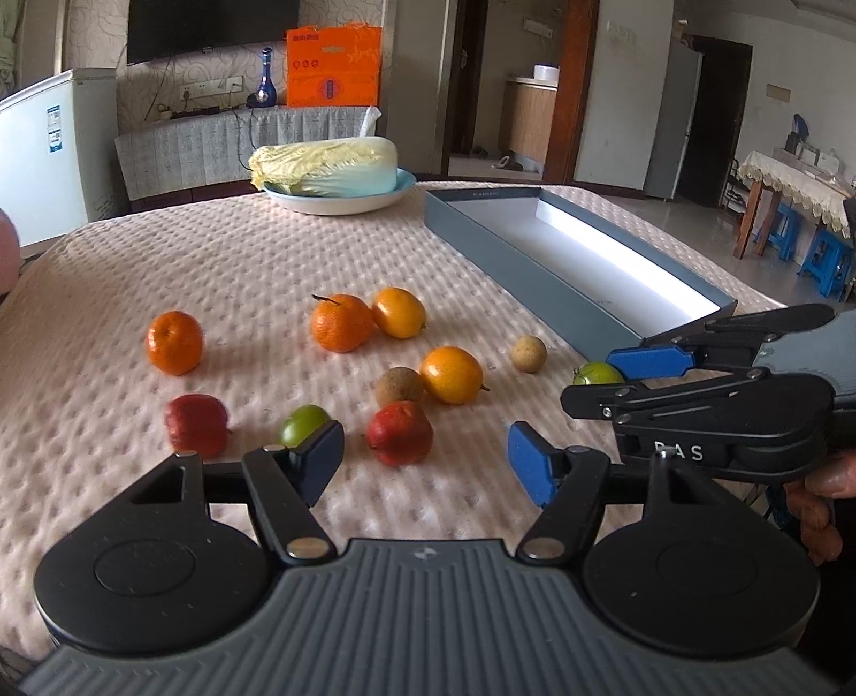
Question: With x increasing rightward, is the step dx from the image centre to the tray seen at (589, 279) positive?
Answer: yes

Question: In a right-to-left scan of the image, is the tray seen at (589, 279) met after or before the midpoint?
Answer: before

